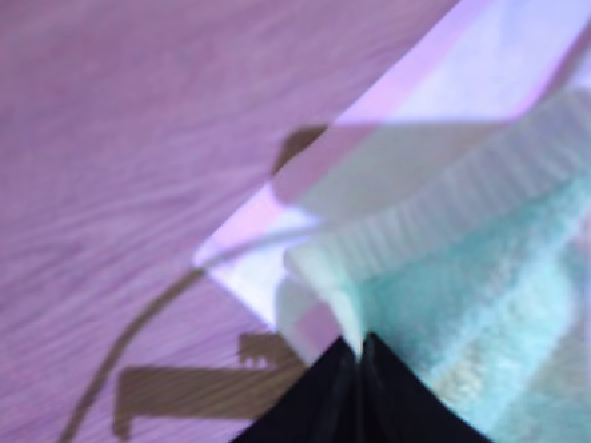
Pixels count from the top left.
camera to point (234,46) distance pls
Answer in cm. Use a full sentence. Point (234,46) lies at roughly 21.8 cm from the camera.
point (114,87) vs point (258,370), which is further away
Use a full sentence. Between point (114,87) and point (258,370), the more distant from the lens is point (114,87).
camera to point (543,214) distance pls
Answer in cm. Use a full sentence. Point (543,214) has a depth from the camera of 17.0 cm.
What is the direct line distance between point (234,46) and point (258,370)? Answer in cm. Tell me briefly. Straight-line distance, point (234,46) to point (258,370): 11.3 cm.
